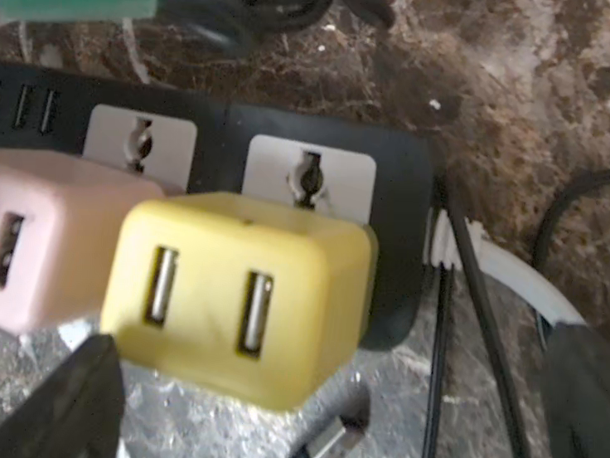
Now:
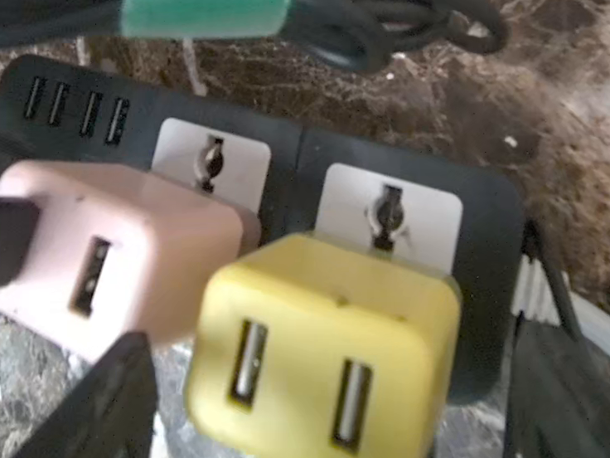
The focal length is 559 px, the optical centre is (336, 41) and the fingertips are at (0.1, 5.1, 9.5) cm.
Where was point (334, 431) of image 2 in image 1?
[240, 340]
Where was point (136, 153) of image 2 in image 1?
[66, 140]
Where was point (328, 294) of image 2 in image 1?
[234, 217]
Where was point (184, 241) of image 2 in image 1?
[97, 210]
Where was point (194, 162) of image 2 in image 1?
[124, 144]
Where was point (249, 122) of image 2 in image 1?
[177, 102]
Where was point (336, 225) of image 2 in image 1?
[259, 191]
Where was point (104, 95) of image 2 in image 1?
[34, 88]
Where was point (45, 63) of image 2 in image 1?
out of view
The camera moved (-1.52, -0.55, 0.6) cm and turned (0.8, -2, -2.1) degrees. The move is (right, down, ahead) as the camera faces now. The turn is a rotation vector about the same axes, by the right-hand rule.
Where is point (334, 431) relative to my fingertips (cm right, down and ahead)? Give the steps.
In image 1: (240, 340)
Lens distortion: small
Without the rotation = (240, 340) rotated by (-0.8, 2, 2.1) degrees = (248, 345)
Parallax in x = 248 - 334 = -86 px
Pixels from centre = 248 - 336 = -88 px
Depth = (focal length · move right - pixels from centre · move ahead) / parallax = (559 · (-1.52) - (-88) · 0.6) / (-86) = (-849.68 - (-52.8)) / (-86) = -796.88 / (-86) = 9.3 cm
Right of the camera ≈ 0.0 cm
Down from the camera ≈ 6.0 cm
Offset = (right, down, depth) - fingertips = (0.0, 6.0, 9.3) - (0.1, 5.1, 9.5) = (-0.1, 0.9, -0.2) cm
Would closing now pinch that exact spot? yes
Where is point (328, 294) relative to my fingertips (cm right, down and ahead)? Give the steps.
In image 1: (234, 217)
Lens distortion: small
Without the rotation = (234, 217) rotated by (-0.8, 2, 2.1) degrees = (247, 221)
Parallax in x = 247 - 328 = -81 px
Pixels from centre = 247 - 336 = -89 px
Depth = (focal length · move right - pixels from centre · move ahead) / parallax = (559 · (-1.52) - (-89) · 0.6) / (-81) = (-849.68 - (-53.4)) / (-81) = -796.28 / (-81) = 9.8 cm
Right of the camera ≈ -0.1 cm
Down from the camera ≈ 4.2 cm
Offset = (right, down, depth) - fingertips = (-0.1, 4.2, 9.8) - (0.1, 5.1, 9.5) = (-0.2, -0.9, 0.3) cm
Would closing now pinch that exact spot? maybe
